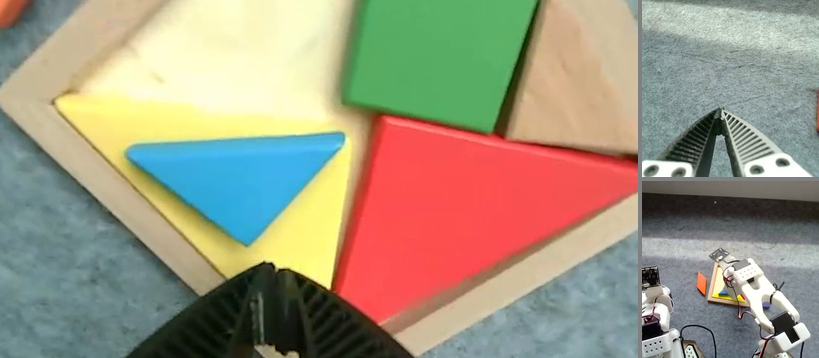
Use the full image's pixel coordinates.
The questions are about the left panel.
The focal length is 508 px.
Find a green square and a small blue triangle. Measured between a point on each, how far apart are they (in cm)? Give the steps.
Green square: at (440, 31), depth ≈ 10.5 cm
Small blue triangle: at (237, 178), depth ≈ 11.4 cm
Gap in the image plane ≈ 5.3 cm
Depth gap = 11.4 - 10.5 = 0.9 cm
Distance = sqrt(gap in the image plane^2 + depth gap^2) = sqrt(5.3^2 + 0.9^2) = 5.4 cm
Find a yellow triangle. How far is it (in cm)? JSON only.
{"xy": [311, 222], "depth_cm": 12.4}
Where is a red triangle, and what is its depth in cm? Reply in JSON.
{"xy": [469, 206], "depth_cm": 12.1}
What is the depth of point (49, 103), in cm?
11.4
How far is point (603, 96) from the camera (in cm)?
11.1
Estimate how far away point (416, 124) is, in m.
0.114
